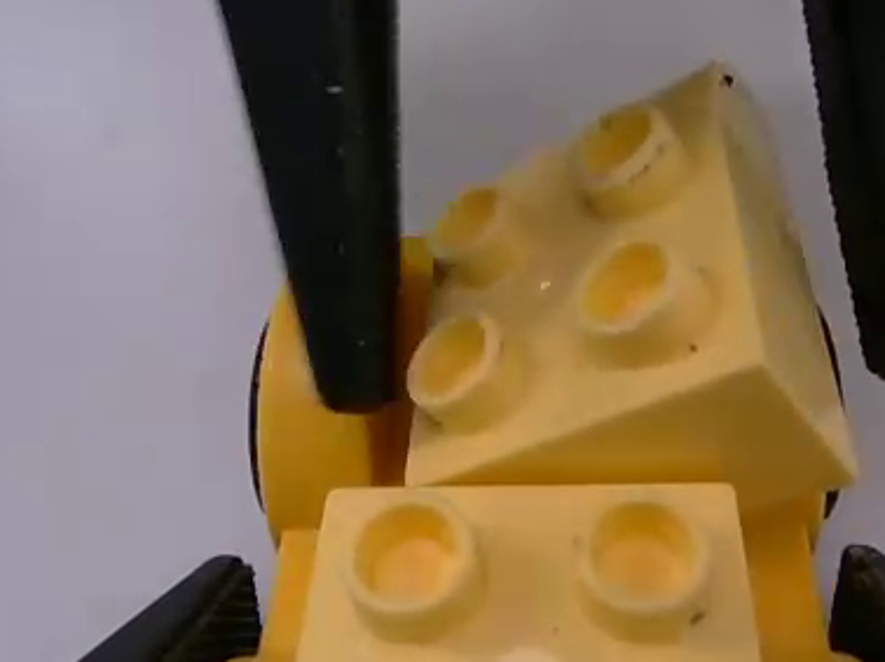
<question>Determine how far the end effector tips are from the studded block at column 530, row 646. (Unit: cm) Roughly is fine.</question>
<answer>3 cm</answer>
